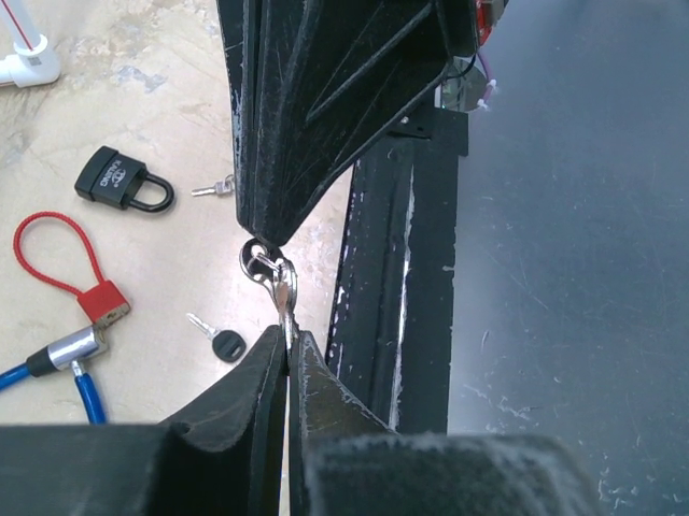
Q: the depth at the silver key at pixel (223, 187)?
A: The silver key at pixel (223, 187) sits about 48.2 cm away.
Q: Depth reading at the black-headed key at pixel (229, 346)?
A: Somewhere near 41.1 cm.
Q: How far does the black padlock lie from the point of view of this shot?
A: Looks like 45.0 cm.
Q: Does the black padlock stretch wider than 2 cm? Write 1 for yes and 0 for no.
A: 1
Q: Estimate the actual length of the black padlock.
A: Roughly 8.9 cm at its longest.
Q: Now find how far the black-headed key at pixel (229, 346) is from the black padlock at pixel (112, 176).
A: About 20.4 cm, straight-line.
